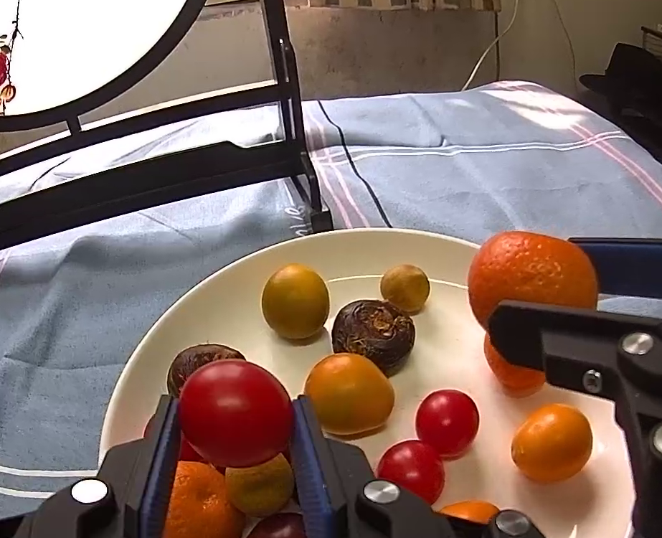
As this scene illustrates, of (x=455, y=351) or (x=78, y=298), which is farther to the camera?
(x=78, y=298)

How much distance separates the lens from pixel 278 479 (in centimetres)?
14.2

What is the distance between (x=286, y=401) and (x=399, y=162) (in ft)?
1.173

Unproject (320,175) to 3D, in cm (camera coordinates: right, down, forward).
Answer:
(-0.8, -9.1, 42.4)

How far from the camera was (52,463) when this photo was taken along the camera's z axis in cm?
18.7

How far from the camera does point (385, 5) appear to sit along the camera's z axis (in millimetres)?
747

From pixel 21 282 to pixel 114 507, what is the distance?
0.324 meters

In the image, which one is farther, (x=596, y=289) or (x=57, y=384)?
(x=57, y=384)

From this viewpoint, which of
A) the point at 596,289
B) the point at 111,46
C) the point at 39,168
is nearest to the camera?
the point at 596,289

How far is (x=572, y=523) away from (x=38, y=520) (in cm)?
20.3

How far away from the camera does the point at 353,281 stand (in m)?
0.272

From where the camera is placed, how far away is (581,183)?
1.297 feet

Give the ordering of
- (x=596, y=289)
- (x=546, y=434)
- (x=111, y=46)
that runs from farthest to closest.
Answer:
1. (x=111, y=46)
2. (x=546, y=434)
3. (x=596, y=289)

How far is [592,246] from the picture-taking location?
125 mm

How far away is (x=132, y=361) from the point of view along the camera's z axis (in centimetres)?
20.0

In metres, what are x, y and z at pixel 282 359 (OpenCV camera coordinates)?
(-0.026, 0.049, 0.238)

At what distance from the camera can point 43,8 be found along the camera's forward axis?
0.743 feet

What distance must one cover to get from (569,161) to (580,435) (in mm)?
363

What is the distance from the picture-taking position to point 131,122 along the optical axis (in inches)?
11.80

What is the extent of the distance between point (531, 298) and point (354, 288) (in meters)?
0.161

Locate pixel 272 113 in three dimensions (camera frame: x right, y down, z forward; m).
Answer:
(-0.067, -0.194, 0.524)

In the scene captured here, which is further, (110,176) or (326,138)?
(326,138)

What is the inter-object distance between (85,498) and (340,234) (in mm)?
230
